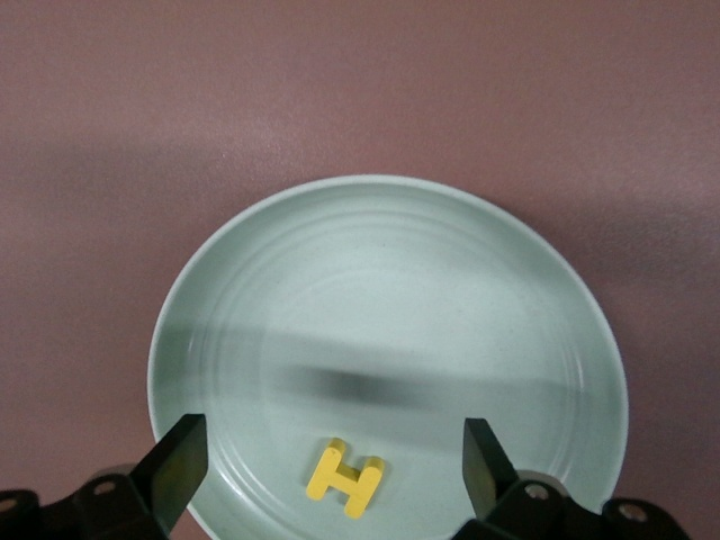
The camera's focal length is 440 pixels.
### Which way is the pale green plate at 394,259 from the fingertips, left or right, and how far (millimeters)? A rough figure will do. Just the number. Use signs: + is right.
24

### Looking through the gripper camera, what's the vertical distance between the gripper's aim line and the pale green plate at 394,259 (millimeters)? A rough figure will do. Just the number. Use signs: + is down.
-66

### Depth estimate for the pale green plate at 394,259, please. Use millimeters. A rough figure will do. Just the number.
190

